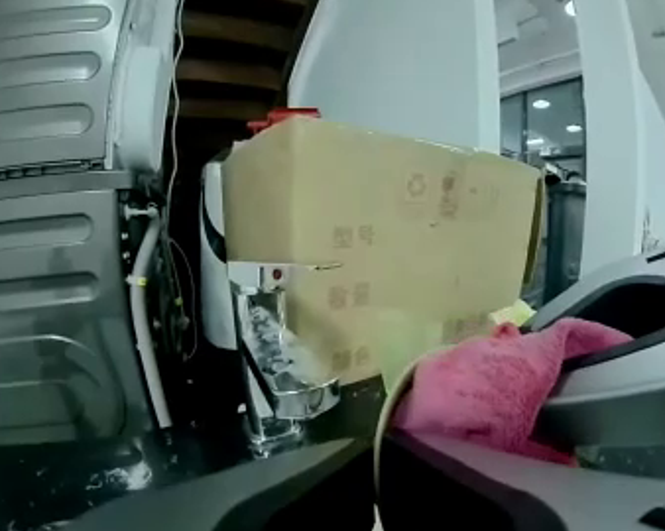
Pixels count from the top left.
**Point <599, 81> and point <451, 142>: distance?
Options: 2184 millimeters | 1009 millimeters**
1009 millimeters

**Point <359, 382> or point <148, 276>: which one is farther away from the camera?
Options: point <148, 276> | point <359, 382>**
point <148, 276>

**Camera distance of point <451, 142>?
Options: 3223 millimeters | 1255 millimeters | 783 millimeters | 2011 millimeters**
783 millimeters

